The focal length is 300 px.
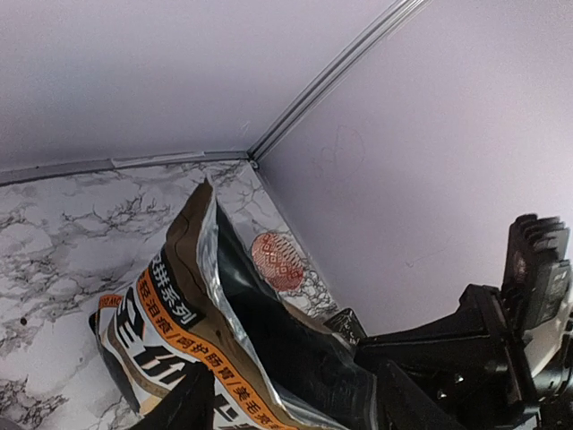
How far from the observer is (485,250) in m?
0.527

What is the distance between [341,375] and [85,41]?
43.8cm

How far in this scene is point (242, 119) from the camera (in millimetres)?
651

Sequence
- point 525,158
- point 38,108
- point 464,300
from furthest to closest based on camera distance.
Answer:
point 525,158
point 38,108
point 464,300

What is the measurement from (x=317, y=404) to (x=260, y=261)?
451 millimetres

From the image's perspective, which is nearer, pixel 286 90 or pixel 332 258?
pixel 286 90

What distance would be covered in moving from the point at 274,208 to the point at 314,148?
175 millimetres

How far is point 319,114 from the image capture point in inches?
27.35

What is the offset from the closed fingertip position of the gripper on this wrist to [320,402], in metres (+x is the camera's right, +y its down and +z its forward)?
(0.014, 0.040, 0.043)

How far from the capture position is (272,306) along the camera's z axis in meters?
0.143

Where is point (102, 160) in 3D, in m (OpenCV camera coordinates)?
(-0.345, -0.110, 0.470)

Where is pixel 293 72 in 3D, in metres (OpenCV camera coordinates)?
(0.002, -0.315, 0.588)

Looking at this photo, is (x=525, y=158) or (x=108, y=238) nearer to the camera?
(x=108, y=238)

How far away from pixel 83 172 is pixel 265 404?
487mm

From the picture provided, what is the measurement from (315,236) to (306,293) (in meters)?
0.171

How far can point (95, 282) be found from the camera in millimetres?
359

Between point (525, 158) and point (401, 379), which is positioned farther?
point (525, 158)

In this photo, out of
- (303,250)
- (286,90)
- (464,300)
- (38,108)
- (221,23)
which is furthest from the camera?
(303,250)

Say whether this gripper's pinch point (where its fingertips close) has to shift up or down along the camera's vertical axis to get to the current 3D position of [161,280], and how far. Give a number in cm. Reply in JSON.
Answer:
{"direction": "up", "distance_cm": 1.9}

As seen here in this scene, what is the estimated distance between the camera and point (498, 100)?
462mm

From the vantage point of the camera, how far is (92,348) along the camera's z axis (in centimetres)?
31.0

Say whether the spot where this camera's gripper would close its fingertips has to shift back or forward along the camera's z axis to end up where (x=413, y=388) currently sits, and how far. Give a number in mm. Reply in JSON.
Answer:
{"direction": "back", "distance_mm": 22}

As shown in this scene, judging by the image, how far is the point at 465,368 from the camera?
132 mm

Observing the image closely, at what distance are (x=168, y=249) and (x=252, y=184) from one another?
56.7cm

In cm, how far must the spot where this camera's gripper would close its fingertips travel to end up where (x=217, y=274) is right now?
5.9

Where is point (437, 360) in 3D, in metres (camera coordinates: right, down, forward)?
(0.080, 0.077, 0.142)

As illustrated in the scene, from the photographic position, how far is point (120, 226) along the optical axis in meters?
0.431
